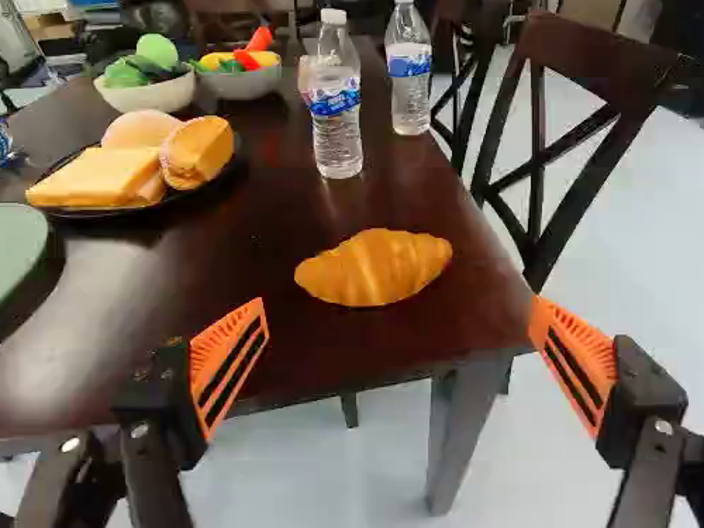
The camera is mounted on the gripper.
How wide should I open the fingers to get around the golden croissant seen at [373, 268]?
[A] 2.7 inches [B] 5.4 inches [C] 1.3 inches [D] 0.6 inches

[A]

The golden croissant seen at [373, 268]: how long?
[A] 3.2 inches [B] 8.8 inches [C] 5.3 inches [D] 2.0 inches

[C]

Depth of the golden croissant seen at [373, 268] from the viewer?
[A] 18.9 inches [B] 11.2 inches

[B]

